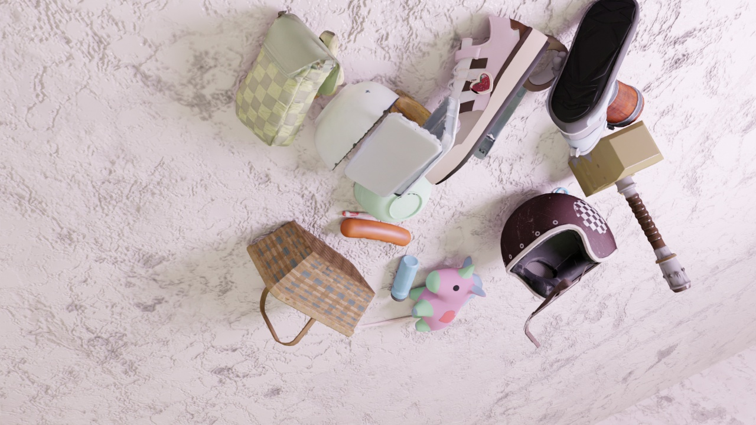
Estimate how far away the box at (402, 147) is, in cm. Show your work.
Edges: (452, 97), (367, 189)
Real span ~ 19.6 cm
Span in the image = sqrt((452 - 367)**2 + (189 - 97)**2) = 125 px
Focal length ~ 540 px
Depth = focal length * real span / span in the image = 540 * 19.6 / 125 = 84.7 cm
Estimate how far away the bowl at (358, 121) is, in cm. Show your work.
Edges: (385, 86), (320, 156)
Real span ~ 14.6 cm
Span in the image = sqrt((385 - 320)**2 + (156 - 86)**2) = 96 px
Depth = focal length * real span / span in the image = 540 * 14.6 / 96 = 82.1 cm
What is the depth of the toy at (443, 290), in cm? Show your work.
Edges: (411, 313), (481, 281)
Real span ~ 18.2 cm
Span in the image = sqrt((481 - 411)**2 + (313 - 281)**2) = 77 px
Depth = focal length * real span / span in the image = 540 * 18.2 / 77 = 127.6 cm
